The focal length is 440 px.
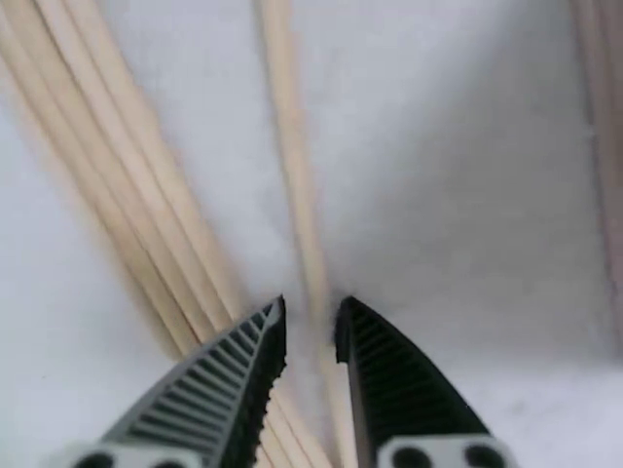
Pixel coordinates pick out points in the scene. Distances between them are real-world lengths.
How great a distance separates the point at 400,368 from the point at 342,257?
0.032 meters

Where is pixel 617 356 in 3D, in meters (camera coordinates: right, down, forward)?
(0.094, 0.037, 0.131)

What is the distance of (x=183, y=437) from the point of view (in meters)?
0.084

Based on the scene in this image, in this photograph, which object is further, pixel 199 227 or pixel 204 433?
pixel 199 227

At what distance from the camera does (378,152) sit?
0.105 metres

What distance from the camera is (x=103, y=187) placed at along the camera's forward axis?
0.111 m

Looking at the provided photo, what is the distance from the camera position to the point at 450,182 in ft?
0.353

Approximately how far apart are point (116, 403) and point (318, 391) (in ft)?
0.217

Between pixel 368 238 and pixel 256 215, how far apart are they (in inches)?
1.18

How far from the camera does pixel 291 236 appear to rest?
4.62 inches

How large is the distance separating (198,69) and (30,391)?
0.118 meters

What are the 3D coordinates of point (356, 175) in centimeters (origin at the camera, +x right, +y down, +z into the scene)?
(1.3, -1.3, 10.8)

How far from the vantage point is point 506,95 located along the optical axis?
98 millimetres

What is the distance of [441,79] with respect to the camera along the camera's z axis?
0.097 meters

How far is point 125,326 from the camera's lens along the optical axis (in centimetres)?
13.2

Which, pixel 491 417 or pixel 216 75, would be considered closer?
pixel 216 75

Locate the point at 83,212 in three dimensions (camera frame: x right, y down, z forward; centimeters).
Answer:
(-5.6, -0.5, 11.4)

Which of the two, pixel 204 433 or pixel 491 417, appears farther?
pixel 491 417

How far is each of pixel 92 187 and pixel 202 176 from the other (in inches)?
1.09

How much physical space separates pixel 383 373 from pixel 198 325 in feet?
0.193

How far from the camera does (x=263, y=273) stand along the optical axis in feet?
0.406
